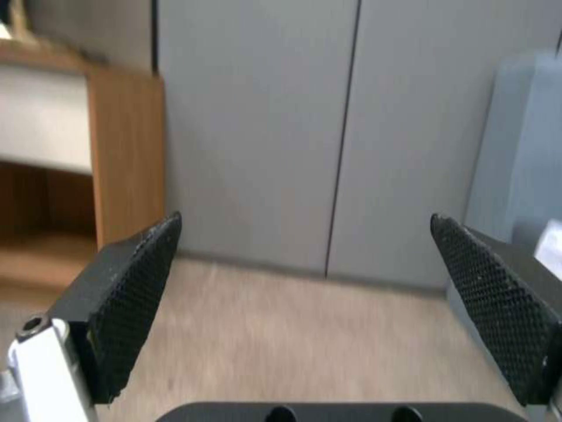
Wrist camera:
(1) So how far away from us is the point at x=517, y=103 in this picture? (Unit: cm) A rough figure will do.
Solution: About 66cm.
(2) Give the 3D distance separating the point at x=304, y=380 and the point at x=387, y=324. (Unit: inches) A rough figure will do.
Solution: About 12in.
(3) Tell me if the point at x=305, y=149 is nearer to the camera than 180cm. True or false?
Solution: True.
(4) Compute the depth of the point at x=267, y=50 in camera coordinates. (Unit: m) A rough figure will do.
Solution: About 0.81m.
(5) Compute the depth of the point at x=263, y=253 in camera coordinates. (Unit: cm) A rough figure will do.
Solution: About 98cm.
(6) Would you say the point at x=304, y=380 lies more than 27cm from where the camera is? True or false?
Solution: True.
